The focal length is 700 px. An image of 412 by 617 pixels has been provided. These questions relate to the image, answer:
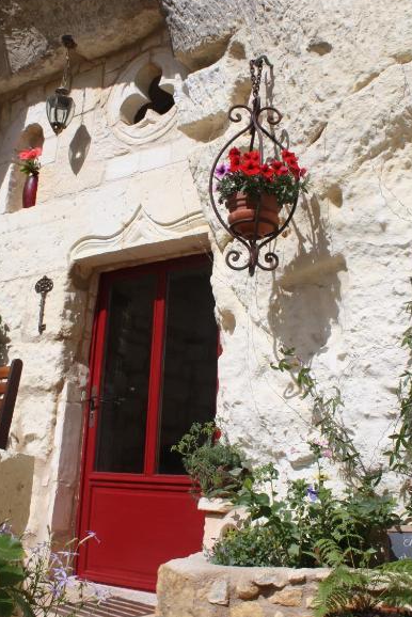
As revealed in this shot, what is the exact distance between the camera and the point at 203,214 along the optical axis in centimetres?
432

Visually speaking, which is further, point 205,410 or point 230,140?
point 205,410

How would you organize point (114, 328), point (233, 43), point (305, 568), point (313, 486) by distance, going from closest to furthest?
1. point (305, 568)
2. point (313, 486)
3. point (233, 43)
4. point (114, 328)

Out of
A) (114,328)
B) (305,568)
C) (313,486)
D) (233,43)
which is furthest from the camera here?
(114,328)

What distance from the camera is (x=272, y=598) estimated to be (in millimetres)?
2630

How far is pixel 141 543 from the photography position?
4355 mm

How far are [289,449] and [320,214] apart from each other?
116cm

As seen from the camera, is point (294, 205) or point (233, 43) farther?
point (233, 43)

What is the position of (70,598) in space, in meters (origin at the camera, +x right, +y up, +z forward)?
(-0.76, -1.63, 3.98)

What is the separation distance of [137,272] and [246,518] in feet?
6.78

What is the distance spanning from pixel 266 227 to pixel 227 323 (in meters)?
0.72

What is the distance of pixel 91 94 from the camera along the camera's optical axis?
5.33m

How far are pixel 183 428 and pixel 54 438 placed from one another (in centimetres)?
91

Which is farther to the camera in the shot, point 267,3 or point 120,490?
point 120,490

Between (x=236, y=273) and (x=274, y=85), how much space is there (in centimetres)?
104

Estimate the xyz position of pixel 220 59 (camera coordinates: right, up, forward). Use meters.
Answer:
(0.09, 1.51, 4.15)

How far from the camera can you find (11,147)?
18.7 ft

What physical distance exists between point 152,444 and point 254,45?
2.49 meters

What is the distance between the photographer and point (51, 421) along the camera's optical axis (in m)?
4.70

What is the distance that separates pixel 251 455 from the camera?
364cm

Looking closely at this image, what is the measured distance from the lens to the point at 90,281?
5041 millimetres

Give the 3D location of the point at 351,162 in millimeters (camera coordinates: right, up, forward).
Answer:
(694, 695, 3312)

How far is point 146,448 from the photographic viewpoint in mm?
4473
